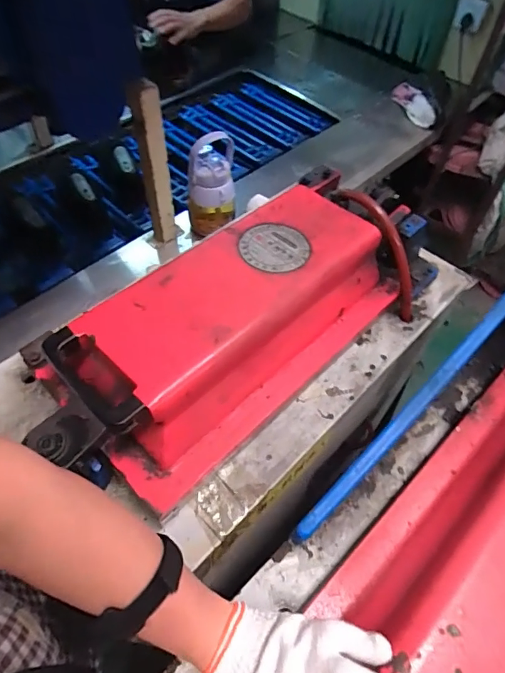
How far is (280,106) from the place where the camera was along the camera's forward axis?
1.418m

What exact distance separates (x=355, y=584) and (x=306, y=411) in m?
0.223

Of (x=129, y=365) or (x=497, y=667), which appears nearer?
(x=497, y=667)

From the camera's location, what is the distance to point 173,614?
0.348 m

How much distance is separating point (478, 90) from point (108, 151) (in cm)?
114.9

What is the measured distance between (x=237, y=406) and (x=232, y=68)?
1.361 meters

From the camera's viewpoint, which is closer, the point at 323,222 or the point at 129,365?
the point at 129,365

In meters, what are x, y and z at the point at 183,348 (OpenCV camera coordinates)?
(-0.078, 0.014, 0.497)

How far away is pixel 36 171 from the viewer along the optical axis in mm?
1155

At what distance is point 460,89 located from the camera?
4.639 ft

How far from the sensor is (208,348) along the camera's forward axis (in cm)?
50.1

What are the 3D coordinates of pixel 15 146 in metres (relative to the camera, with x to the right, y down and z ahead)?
(-0.682, -0.549, 1.274)

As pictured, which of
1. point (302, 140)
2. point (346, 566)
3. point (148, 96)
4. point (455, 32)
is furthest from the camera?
point (455, 32)

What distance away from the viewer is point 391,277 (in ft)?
2.304

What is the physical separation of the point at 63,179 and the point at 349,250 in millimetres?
894

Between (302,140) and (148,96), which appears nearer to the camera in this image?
(148,96)

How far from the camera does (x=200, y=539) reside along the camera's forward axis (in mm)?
510

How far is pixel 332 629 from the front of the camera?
355mm

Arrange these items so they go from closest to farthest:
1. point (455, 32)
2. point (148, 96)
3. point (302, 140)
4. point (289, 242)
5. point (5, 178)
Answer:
point (289, 242) → point (148, 96) → point (5, 178) → point (302, 140) → point (455, 32)

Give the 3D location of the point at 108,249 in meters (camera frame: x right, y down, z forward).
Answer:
(-0.334, -0.203, 1.026)

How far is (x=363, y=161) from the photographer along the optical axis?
4.133 ft

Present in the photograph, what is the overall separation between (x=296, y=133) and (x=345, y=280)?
2.971ft

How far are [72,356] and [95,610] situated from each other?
284 millimetres
